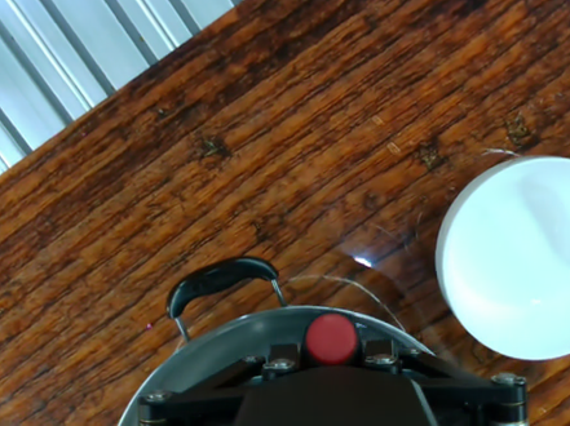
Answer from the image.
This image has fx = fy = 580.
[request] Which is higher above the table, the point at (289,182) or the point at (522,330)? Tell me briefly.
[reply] It's the point at (522,330).
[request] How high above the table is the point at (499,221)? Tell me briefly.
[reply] Its height is 2.0 cm.
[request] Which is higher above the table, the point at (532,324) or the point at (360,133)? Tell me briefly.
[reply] It's the point at (532,324).
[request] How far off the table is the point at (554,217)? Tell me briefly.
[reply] Its height is 2.6 cm.
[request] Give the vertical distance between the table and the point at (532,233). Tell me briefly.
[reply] It's 2.0 cm up.
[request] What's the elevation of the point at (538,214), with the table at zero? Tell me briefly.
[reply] Its height is 2.2 cm.
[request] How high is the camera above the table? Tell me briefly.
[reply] It's 46.2 cm up.
